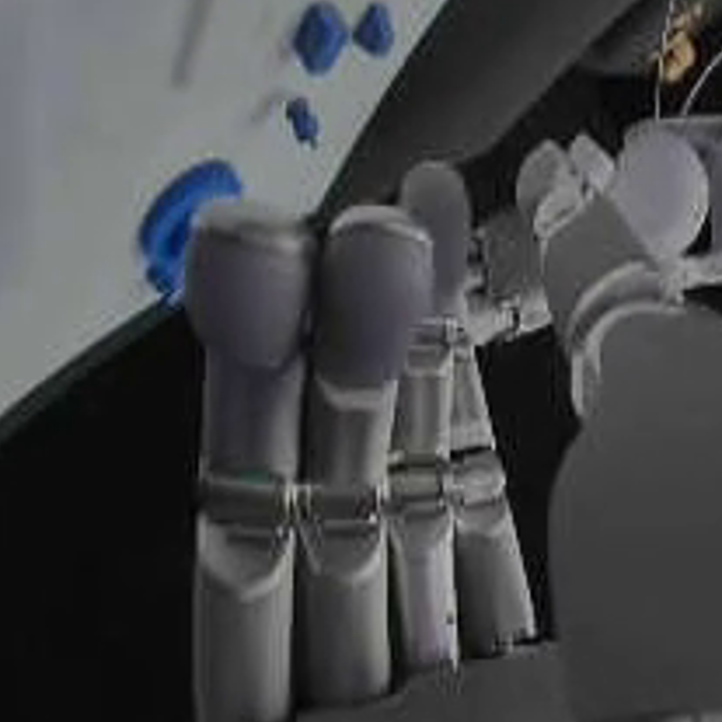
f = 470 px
Tell me the distance from the camera to pixel column 176, row 259. Answer in m. Estimated at 0.271 m.
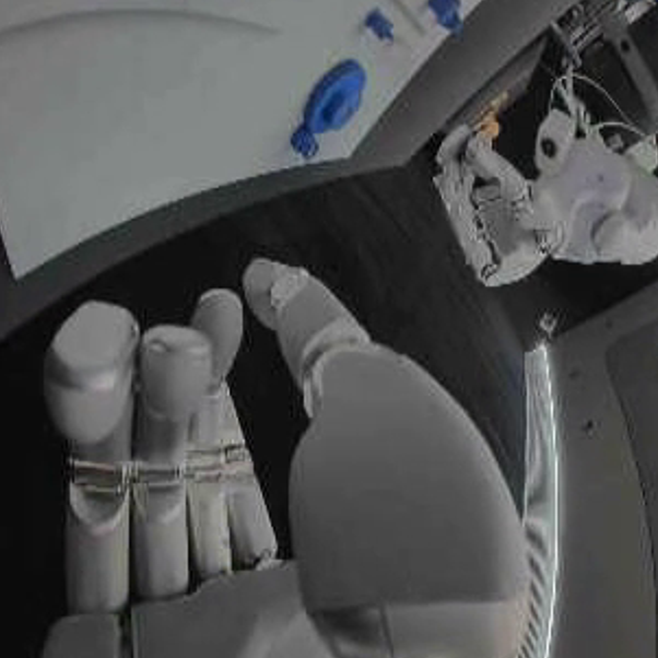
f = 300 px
Tell me the distance from the camera to pixel column 355, row 143. Answer in m. Estimated at 0.381 m.
